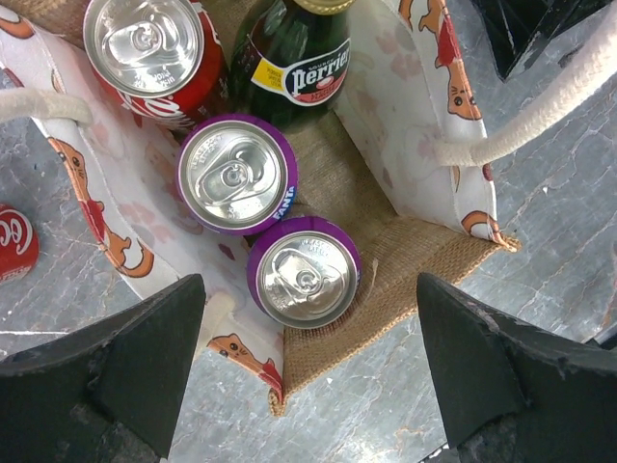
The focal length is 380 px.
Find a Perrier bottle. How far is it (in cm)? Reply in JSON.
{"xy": [299, 58], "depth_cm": 16.2}
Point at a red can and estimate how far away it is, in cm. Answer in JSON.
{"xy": [145, 43], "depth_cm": 17.0}
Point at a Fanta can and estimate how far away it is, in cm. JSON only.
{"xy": [234, 174], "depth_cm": 18.6}
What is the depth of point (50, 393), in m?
0.062
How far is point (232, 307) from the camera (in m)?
0.185
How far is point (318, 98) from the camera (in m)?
0.190
